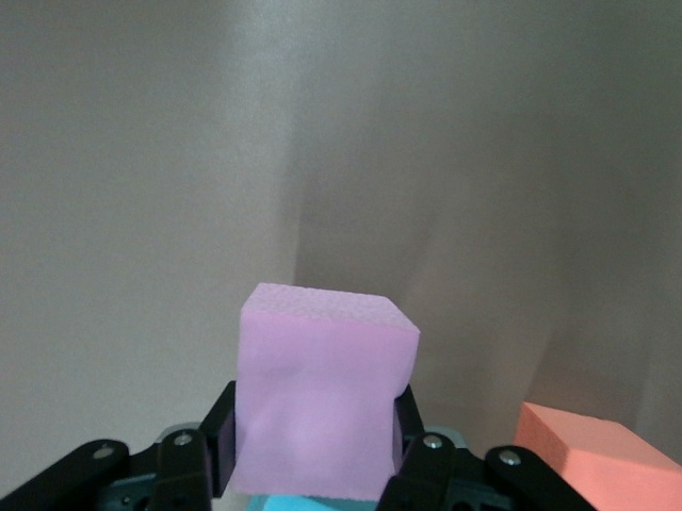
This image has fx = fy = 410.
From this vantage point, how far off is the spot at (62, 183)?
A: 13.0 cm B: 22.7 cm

B

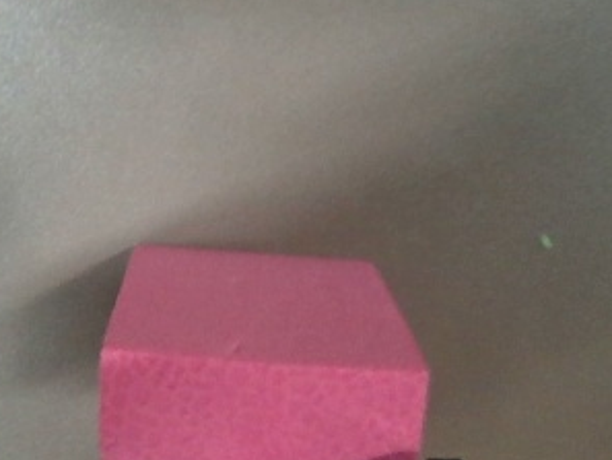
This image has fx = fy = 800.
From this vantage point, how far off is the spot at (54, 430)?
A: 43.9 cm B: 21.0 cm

B

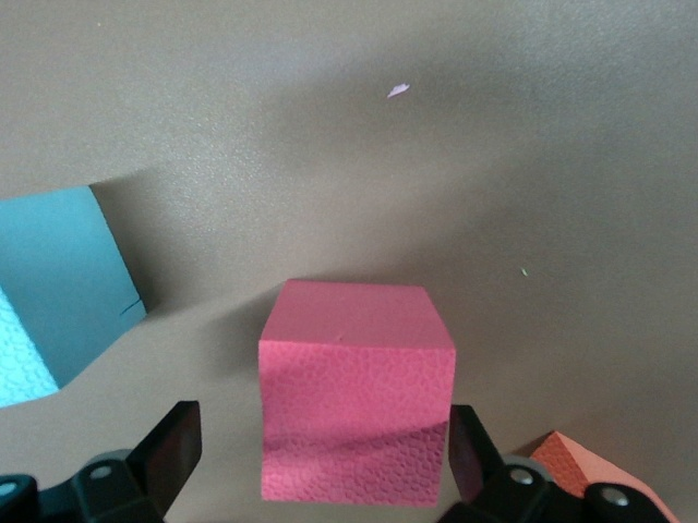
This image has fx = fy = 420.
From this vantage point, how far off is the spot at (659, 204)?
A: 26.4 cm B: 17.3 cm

B

